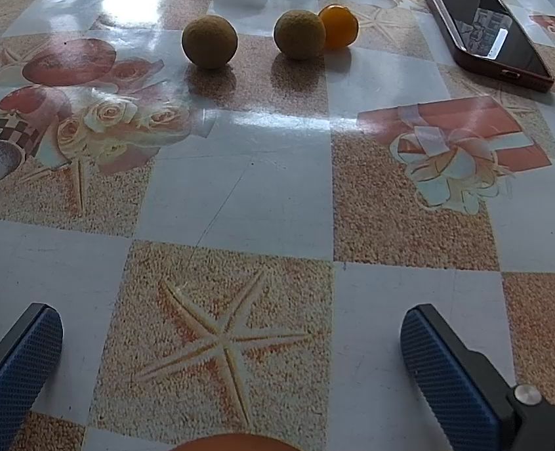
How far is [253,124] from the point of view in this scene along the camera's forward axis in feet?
0.523

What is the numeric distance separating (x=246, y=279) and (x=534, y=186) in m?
0.138

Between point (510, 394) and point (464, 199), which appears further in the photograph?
point (464, 199)

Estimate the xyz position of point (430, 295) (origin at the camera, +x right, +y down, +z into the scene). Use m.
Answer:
(0.051, 0.024, 0.127)

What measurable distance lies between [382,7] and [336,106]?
11.7 cm

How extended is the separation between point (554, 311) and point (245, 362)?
0.118 meters

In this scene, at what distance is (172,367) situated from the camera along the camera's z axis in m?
0.107

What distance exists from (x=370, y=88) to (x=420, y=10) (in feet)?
0.375

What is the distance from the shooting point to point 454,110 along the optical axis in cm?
18.0

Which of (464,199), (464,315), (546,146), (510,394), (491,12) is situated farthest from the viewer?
(491,12)

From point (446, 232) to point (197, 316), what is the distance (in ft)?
0.304

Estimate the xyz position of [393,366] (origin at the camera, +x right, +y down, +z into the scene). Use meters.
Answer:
(0.036, 0.043, 0.114)

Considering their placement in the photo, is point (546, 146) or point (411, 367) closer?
point (411, 367)

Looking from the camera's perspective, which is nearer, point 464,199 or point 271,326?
point 271,326

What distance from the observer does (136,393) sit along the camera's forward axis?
10.1 cm

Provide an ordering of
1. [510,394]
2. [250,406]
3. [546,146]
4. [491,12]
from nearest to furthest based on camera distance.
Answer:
1. [510,394]
2. [250,406]
3. [546,146]
4. [491,12]

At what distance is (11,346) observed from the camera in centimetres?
7.8

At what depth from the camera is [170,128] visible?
0.154 m

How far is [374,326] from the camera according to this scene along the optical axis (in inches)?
4.72

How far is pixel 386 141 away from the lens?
0.162 metres

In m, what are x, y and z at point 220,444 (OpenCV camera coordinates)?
(-0.014, 0.059, 0.097)

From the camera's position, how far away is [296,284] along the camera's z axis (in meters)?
0.125

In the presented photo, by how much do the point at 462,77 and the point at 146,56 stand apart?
0.560 feet
